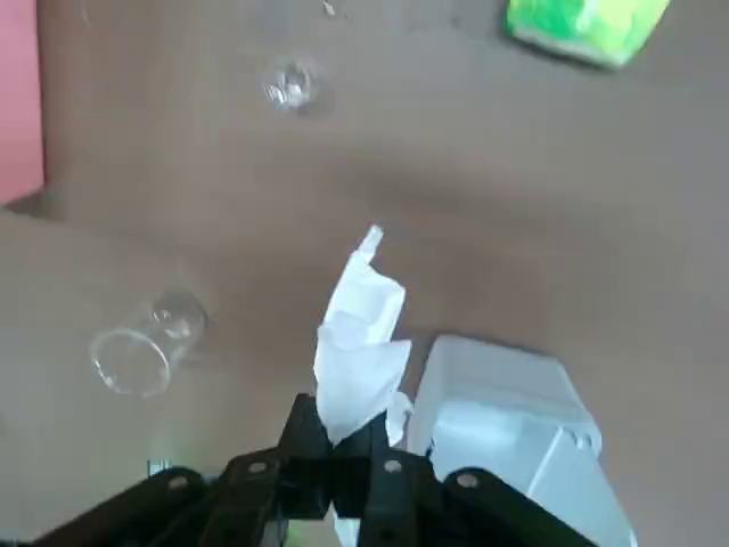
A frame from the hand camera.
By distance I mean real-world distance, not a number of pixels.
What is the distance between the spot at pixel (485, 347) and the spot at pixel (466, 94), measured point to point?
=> approx 24.7 centimeters
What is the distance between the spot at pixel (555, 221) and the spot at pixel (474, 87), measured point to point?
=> approx 14.6 centimeters
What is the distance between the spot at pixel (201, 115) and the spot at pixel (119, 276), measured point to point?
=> approx 21.2 centimeters
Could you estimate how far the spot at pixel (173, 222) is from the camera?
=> The depth is 46.3 centimeters.
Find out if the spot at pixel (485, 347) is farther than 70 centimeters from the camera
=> no
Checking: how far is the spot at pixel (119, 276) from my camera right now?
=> The depth is 49.6 centimeters.
